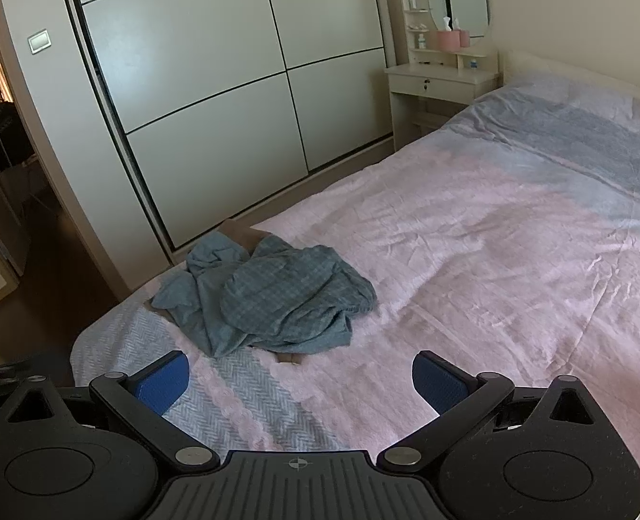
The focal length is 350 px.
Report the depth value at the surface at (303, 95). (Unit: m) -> The depth is 1.762 metres.
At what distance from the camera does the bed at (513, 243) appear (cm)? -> I'd estimate 70.2 centimetres.
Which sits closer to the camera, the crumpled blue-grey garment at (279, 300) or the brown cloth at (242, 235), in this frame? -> The crumpled blue-grey garment is in front.
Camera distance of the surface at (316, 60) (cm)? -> Approximately 171.2 centimetres.
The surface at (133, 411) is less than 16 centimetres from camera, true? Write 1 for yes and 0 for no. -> 1
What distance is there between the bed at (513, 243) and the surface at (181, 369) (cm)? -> That's roughly 75.2 centimetres.
